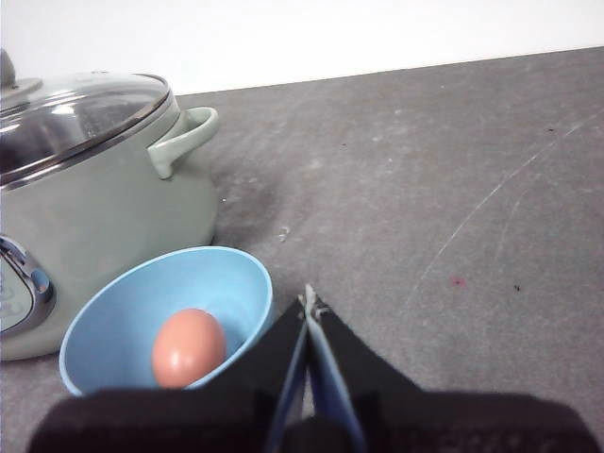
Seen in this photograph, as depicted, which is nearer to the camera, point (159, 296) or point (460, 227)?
point (159, 296)

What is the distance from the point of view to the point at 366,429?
0.065 metres

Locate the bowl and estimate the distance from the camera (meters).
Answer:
(142, 306), 0.284 meters

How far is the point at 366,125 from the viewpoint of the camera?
558mm

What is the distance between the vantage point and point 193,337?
9.72 inches

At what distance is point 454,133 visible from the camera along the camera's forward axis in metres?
0.486

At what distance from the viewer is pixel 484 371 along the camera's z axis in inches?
9.34

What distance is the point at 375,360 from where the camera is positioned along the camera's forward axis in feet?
0.299

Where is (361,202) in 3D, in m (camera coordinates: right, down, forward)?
(0.050, -0.022, 0.404)

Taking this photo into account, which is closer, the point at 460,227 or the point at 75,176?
the point at 75,176

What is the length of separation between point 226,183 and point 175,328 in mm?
264

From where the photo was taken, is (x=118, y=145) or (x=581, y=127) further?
(x=581, y=127)

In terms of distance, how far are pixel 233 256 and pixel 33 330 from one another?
132 millimetres

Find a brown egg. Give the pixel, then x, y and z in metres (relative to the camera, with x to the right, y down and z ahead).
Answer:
(190, 346), at (-0.068, 0.069, 0.242)

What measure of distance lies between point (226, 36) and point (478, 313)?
67.6 centimetres

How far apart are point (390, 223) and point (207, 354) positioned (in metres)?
0.194

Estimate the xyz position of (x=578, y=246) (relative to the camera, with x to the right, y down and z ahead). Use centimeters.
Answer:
(19.0, 1.5, 30.2)

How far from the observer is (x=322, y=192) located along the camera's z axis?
436mm

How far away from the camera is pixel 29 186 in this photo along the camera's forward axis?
0.787 ft
